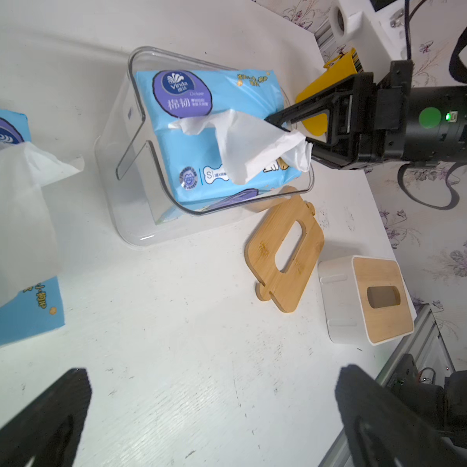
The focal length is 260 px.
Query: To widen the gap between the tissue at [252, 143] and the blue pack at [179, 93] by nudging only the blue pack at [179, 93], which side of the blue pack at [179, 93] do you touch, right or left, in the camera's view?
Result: right
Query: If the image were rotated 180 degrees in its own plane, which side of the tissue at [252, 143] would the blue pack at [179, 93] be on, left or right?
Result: right
